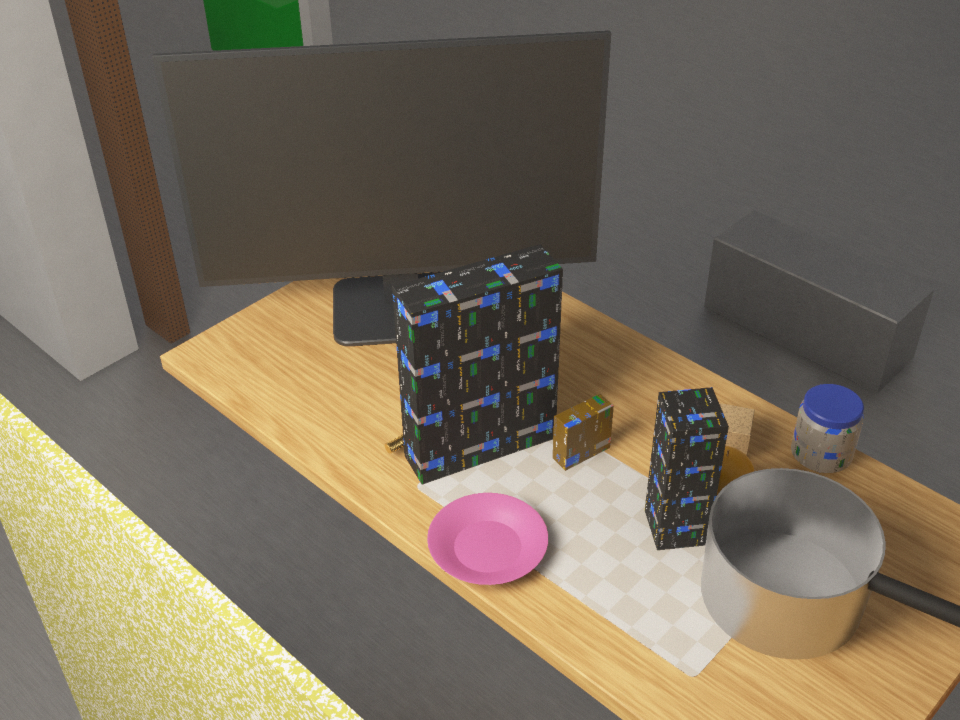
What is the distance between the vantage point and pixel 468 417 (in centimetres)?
153.1

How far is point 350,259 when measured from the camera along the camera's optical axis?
178.8cm

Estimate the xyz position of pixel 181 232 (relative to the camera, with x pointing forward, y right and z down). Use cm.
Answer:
(360.8, -92.4, -39.5)

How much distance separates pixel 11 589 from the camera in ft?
8.371

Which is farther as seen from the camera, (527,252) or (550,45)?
(550,45)

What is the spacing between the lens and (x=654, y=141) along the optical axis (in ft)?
13.141

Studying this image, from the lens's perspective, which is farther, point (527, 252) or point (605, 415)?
point (605, 415)

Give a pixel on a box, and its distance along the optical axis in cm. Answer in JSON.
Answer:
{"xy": [684, 466], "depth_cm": 138.4}

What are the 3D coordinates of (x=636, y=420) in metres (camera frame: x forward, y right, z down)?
(1.665, 0.224, 0.086)

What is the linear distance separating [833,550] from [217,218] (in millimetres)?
978

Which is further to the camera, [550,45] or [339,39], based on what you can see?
[339,39]

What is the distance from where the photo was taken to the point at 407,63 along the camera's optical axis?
158.9 centimetres

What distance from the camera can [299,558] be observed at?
2610 mm

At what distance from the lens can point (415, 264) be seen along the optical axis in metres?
1.806

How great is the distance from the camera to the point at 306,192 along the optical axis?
1.705 metres

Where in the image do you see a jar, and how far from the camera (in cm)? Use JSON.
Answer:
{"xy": [828, 428], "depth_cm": 153.0}

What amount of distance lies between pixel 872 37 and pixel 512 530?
12.353ft

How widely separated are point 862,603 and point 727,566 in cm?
16.1

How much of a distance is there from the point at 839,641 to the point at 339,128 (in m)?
0.943
